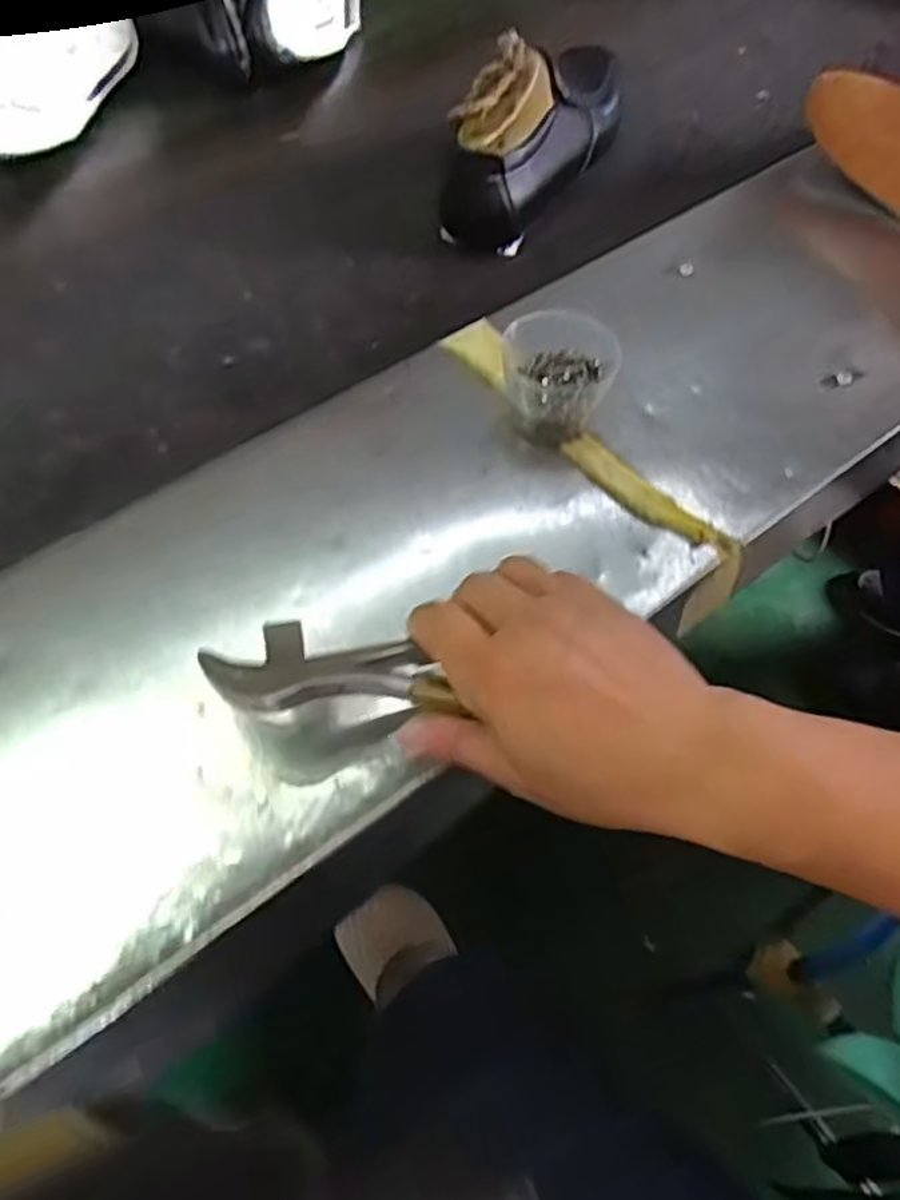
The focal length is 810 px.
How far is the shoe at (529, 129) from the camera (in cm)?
62.5
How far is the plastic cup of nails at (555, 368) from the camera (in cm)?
45.4
